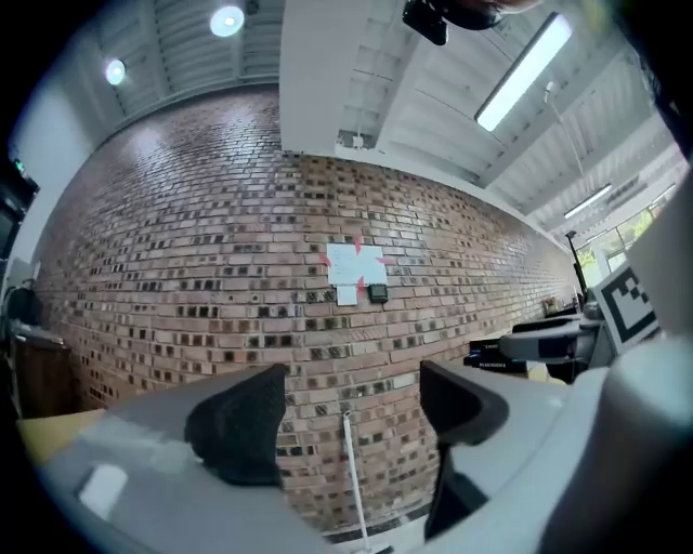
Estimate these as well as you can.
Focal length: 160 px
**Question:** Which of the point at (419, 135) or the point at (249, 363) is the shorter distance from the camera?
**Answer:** In the comparison between the point at (419, 135) and the point at (249, 363), the closer to the camera is the point at (249, 363).

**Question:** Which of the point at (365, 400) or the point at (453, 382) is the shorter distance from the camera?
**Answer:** In the comparison between the point at (365, 400) and the point at (453, 382), the closer to the camera is the point at (453, 382).

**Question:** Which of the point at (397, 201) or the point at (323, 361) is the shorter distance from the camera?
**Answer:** In the comparison between the point at (397, 201) and the point at (323, 361), the closer to the camera is the point at (323, 361).

